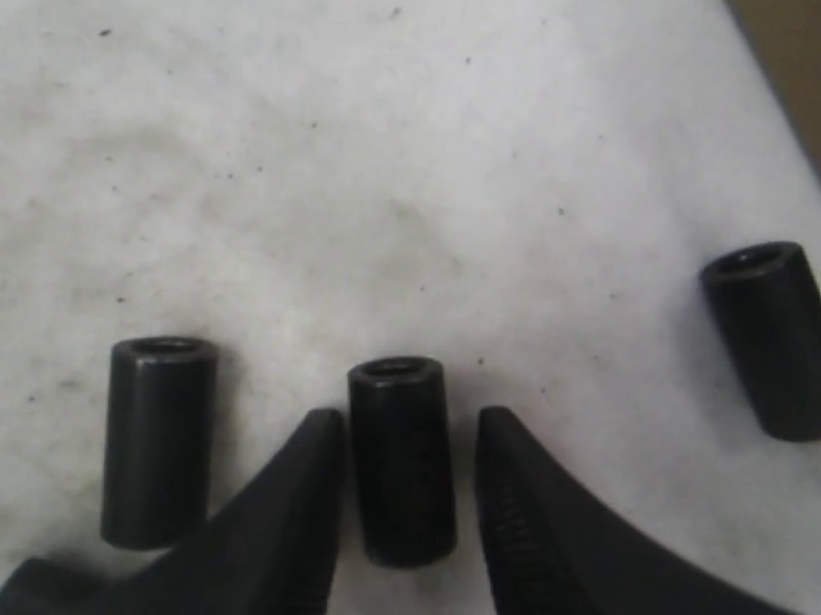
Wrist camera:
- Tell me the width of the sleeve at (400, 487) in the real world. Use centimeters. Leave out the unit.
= 1.7
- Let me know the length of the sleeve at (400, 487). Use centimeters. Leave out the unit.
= 3.6
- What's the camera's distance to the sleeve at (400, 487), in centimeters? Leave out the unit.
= 10.5
